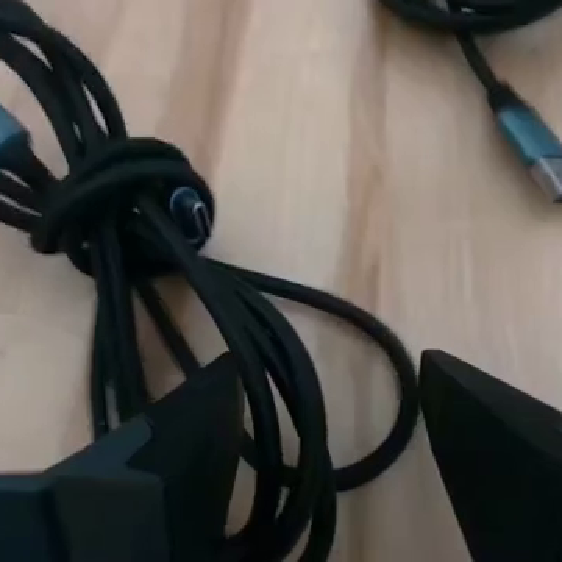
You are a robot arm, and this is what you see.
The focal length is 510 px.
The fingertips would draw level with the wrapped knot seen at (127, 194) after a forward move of 10 mm.
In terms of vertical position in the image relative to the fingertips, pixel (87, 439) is further down.
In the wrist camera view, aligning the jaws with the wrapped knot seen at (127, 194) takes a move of 43 mm to the left and 36 mm up.
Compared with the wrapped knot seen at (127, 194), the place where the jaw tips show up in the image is lower.
